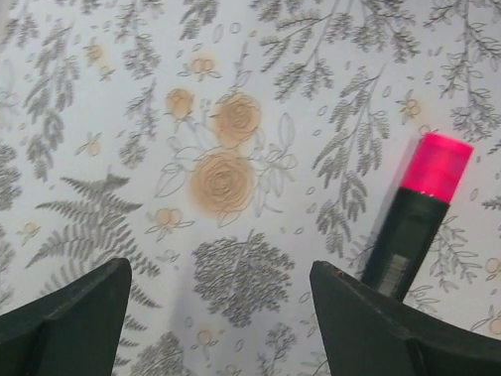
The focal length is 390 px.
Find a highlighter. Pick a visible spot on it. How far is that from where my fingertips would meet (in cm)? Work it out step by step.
Where the fingertips would meet: at (219, 269), depth ≈ 14.9 cm
Highlighter: at (420, 207), depth ≈ 20.4 cm
Forward = object depth - fingertip depth = 20.4 - 14.9 = 5.5 cm
Right of the fingertips ≈ 10.5 cm
Down from the fingertips ≈ -2.5 cm
Distance = √(forward² + right² + down²) = √(5.5² + 10.5² + (-2.5)²) = 12.1 cm
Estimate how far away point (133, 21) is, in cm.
25.2
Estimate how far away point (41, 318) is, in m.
0.09
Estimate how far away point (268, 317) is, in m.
0.24
